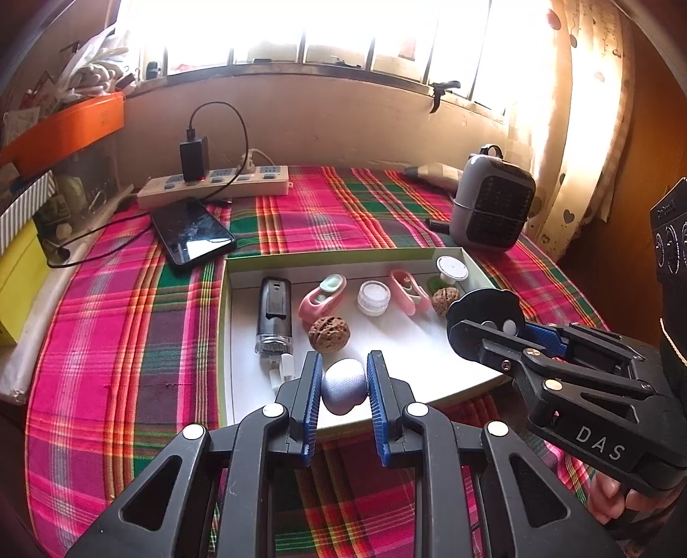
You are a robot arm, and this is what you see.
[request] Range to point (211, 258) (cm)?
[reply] 25.3 cm from the camera.
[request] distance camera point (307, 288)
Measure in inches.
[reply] The camera is 9.4 in from point (307, 288).
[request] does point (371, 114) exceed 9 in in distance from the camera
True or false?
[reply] true
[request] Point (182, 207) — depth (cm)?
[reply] Depth: 30.7 cm.
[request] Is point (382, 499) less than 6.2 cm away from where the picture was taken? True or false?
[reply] false
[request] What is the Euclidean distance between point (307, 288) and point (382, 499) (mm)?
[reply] Best guess: 182 mm.
